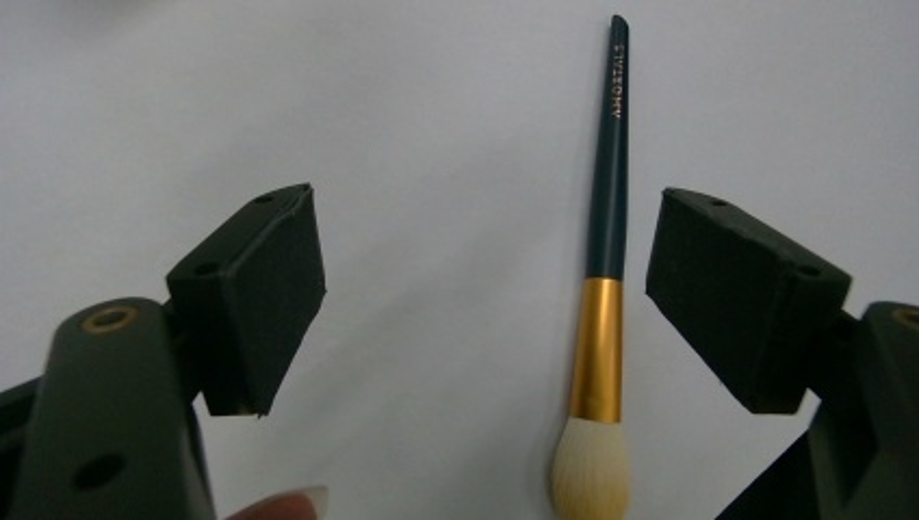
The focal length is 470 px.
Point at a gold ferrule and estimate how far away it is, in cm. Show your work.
Location: (599, 354)
Edge pixels: (596, 278), (596, 421)
Size in pixels = 421 - 278 = 143 px
Real size: about 4.8 cm
Depth = focal length * real size / size in pixels = 470 * 4.8 / 143 = 15.8 cm
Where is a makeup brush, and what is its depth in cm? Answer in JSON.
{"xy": [592, 460], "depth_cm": 15.0}
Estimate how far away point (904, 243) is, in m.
0.18
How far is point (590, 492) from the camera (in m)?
0.15
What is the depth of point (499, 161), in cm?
17.5
